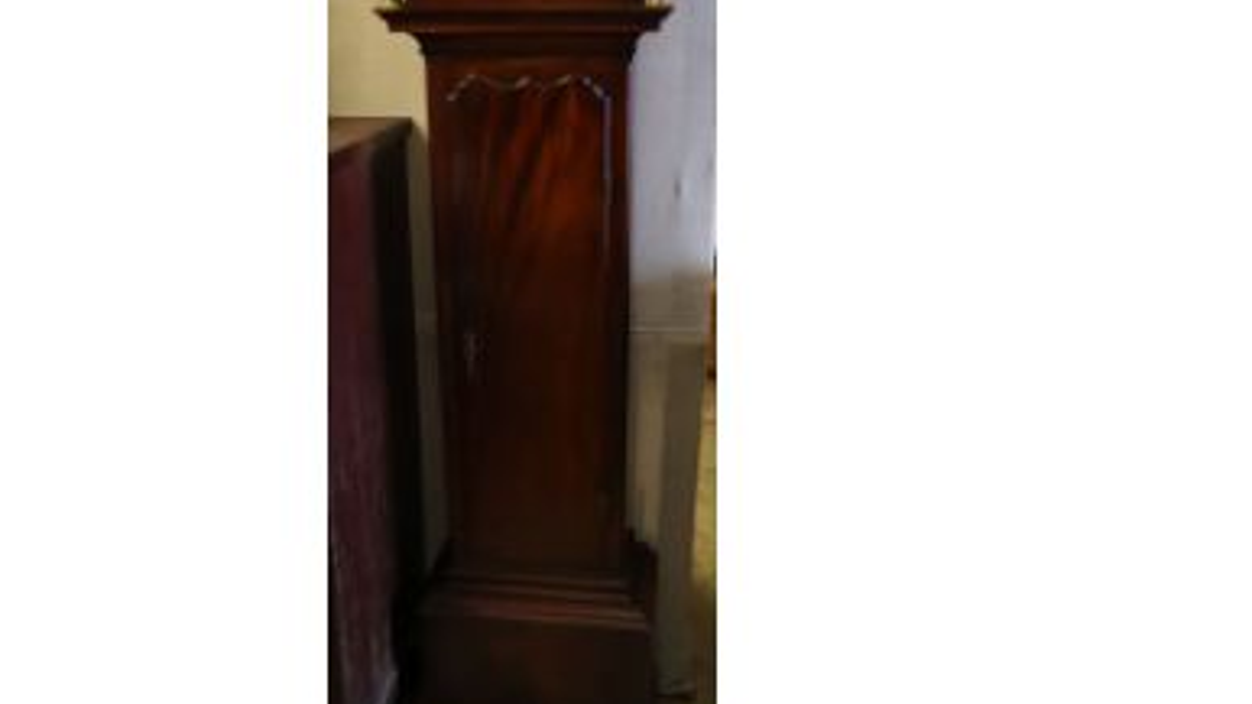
The vector from the mahogany clock case at (533, 244) to the clock plinth base at (543, 676) has a length of 0.85 m.
